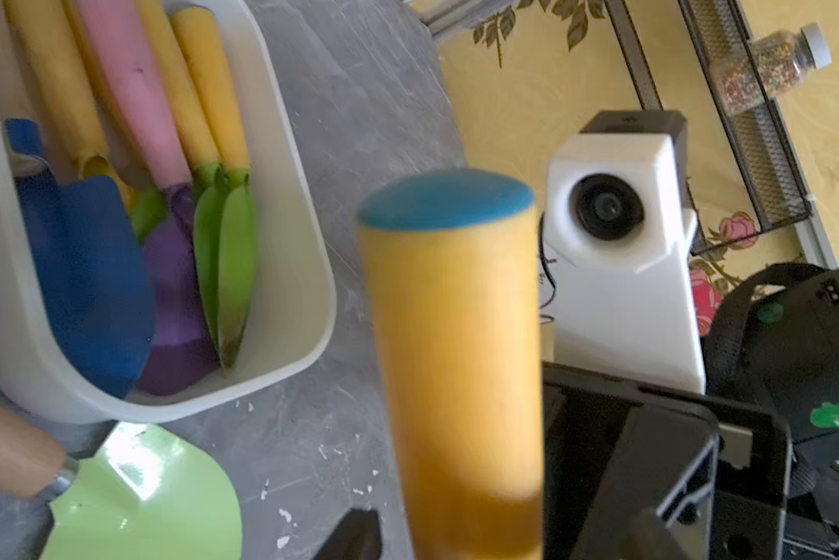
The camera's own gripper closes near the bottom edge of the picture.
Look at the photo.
In the wrist camera view, aligning the jaws with the shovel at (140, 555) takes a move of 166 millimetres to the left and 148 millimetres down.
Counting only the direction the gripper points, the shovel at (140, 555) is ahead of the jaw tips by 97 millimetres.
